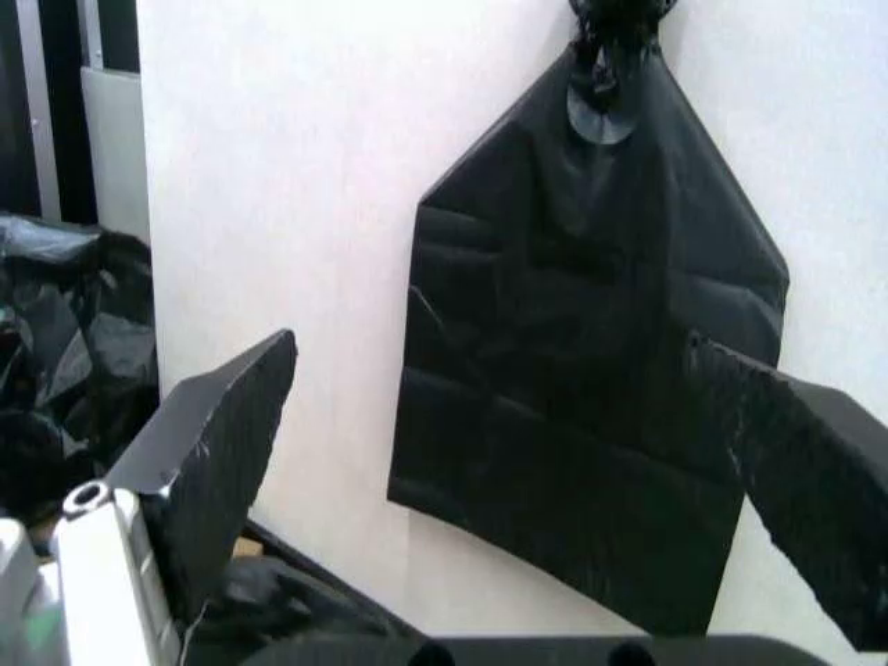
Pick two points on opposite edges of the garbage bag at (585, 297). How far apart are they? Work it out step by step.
Physical size ≈ 30.8 cm
Opposite edges: (412, 254), (779, 347)
Size in pixels = √((779 − 412)² + (347 − 254)²) = 379 px
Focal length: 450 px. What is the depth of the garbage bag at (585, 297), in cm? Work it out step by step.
Distance = focal length × physical size / size in pixels = 450 × 30.8 / 379 = 36.6 cm
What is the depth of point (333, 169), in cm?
49.4
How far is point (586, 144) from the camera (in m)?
0.362
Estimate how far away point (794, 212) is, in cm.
32.5
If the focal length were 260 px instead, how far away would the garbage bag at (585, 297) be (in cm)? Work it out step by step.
Distance = focal length × physical size / size in pixels = 260 × 30.8 / 379 = 21.1 cm
